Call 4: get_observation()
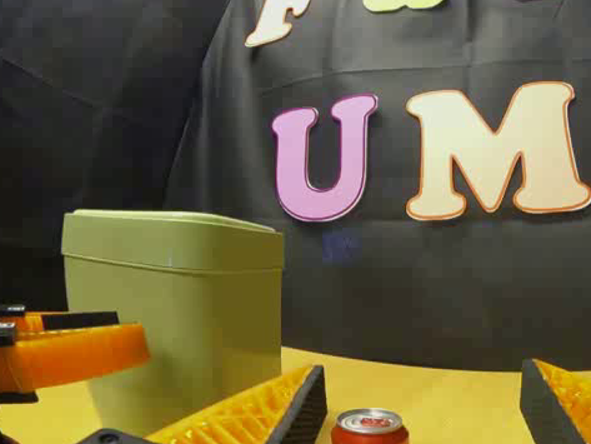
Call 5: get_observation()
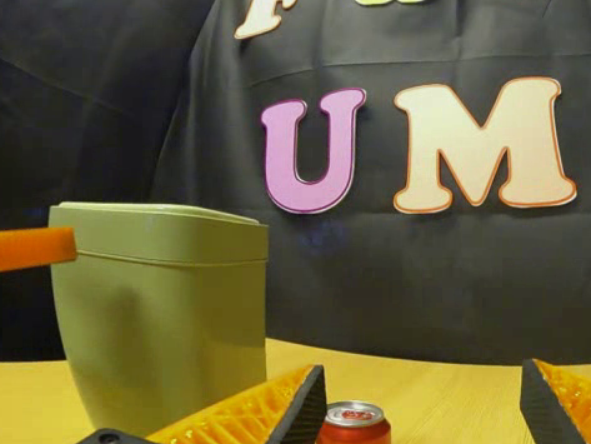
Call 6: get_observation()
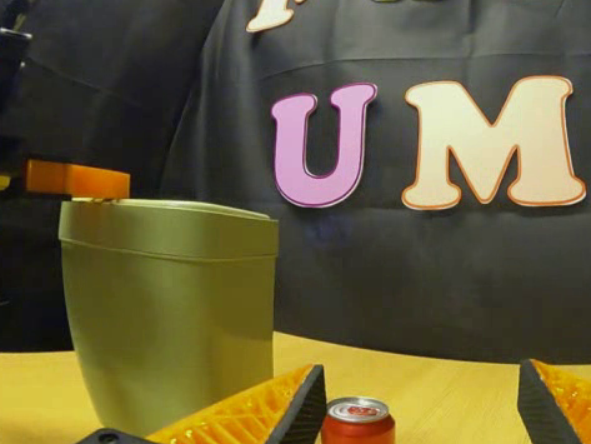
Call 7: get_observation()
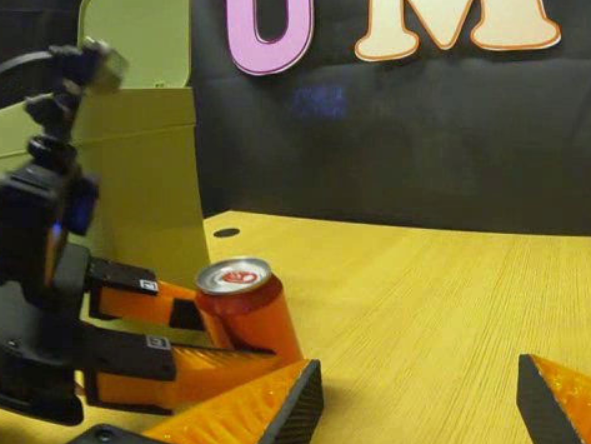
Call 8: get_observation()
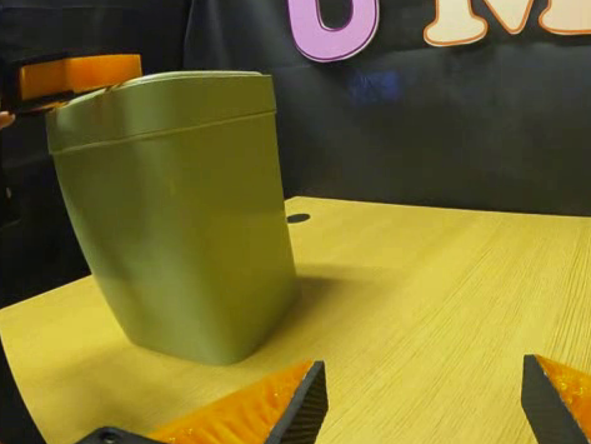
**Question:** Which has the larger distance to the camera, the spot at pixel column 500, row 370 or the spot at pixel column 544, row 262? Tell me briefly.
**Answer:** I think the spot at pixel column 544, row 262.

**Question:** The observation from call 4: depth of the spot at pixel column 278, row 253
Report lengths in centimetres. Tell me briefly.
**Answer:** About 44.3cm from the camera.

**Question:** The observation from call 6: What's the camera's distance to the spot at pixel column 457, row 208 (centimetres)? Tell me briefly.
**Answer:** It's about 75.2cm away.

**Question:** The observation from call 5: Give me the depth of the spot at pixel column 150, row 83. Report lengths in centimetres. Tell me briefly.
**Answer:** It's about 107.5cm away.

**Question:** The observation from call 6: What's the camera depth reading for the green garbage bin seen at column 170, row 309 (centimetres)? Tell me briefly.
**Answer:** 33.3cm from the camera.

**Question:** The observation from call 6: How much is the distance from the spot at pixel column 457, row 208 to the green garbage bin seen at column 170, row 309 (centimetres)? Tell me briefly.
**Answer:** The distance is about 61.7cm.

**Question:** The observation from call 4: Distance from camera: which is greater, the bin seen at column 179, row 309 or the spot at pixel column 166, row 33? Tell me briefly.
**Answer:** the spot at pixel column 166, row 33

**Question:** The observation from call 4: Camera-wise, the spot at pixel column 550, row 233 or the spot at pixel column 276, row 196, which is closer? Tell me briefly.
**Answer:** The spot at pixel column 550, row 233, by the look of it.

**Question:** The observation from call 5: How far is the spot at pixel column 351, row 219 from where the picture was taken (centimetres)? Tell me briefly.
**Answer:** I'd say 88.3cm.

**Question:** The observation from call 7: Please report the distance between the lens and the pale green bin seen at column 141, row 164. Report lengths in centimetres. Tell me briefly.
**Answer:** That's 34.8cm.

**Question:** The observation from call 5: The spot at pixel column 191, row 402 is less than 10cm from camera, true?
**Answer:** Nope

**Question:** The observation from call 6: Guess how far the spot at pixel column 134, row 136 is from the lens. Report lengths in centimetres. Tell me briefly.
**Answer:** I'd estimate 104.4cm.

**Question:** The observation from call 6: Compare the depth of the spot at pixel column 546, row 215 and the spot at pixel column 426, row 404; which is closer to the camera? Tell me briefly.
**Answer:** That would be the spot at pixel column 426, row 404.

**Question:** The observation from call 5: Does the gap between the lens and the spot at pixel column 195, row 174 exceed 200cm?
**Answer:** Nope

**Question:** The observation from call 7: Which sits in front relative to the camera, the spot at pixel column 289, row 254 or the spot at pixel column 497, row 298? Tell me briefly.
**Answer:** The spot at pixel column 497, row 298 sits closer.

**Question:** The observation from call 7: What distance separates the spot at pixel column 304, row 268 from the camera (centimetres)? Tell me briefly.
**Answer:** 63.3cm.

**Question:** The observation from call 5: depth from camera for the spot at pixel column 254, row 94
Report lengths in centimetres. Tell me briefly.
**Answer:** That's 108.1cm.

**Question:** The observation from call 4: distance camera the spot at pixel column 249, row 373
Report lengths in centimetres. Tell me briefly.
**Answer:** It's about 37.7cm away.

